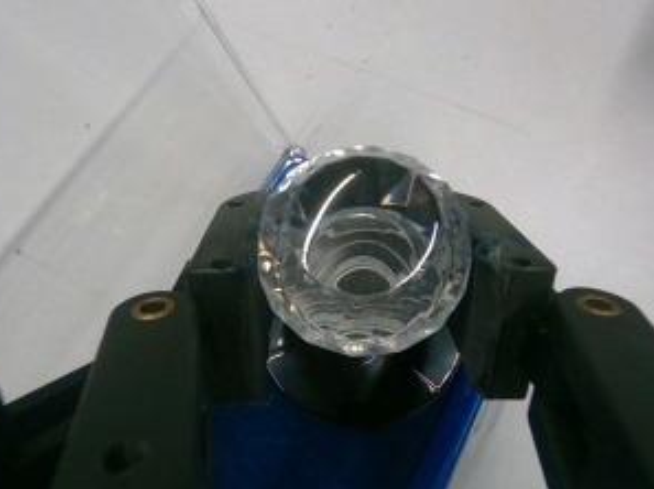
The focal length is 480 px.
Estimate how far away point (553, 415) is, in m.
0.075
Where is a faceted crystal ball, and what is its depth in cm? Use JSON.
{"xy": [364, 238], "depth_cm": 10.4}
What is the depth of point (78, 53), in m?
0.193
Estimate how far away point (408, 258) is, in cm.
10.2
